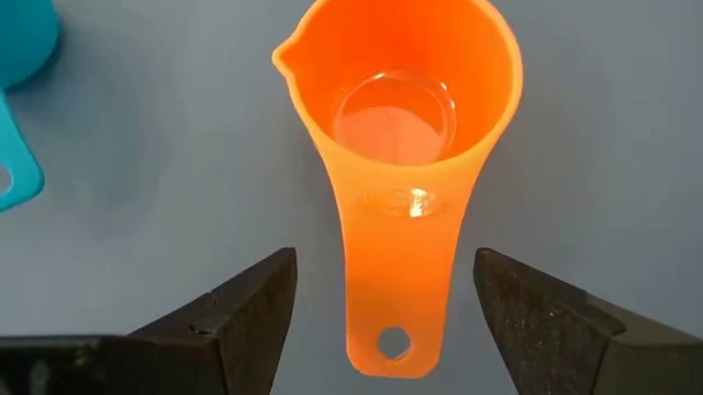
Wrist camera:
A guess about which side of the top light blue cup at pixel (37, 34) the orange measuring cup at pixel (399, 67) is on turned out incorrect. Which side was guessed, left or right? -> left
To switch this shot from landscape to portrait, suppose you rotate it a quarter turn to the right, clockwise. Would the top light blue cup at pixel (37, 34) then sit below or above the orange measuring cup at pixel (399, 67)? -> above
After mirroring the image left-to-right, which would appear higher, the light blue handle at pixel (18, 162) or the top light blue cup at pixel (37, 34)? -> the top light blue cup
